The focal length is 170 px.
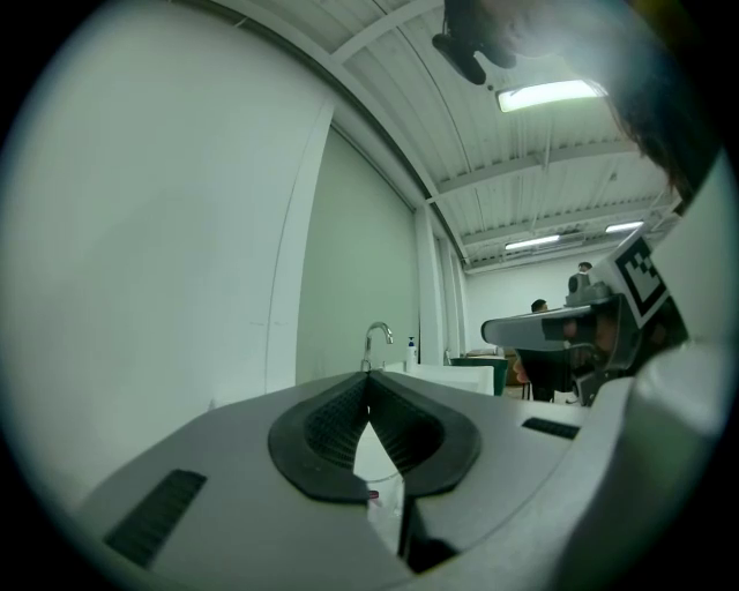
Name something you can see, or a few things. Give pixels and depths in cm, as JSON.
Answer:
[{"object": "faucet", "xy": [368, 342], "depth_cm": 65.8}]

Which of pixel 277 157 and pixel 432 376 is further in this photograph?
pixel 432 376

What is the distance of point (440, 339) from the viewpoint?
5.609 feet

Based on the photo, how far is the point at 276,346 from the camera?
455 millimetres

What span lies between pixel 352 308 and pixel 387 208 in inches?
41.39

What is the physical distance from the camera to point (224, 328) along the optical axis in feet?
1.170

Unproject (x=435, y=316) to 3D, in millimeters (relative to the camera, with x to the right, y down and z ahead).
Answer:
(700, 254, 1699)

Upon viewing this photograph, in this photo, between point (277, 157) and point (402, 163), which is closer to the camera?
point (277, 157)

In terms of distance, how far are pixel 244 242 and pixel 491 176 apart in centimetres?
246.0

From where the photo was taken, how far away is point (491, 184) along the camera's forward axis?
6.066 feet

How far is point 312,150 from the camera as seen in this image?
646 millimetres

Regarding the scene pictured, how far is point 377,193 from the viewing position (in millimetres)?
1409

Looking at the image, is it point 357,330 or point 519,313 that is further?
point 519,313

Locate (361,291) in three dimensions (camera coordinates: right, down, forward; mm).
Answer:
(-32, -3, 1070)

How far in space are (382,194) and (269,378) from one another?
1.620m

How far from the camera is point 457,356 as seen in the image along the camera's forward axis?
7.577 ft

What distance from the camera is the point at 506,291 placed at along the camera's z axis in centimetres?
365.0

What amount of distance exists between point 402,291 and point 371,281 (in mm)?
455
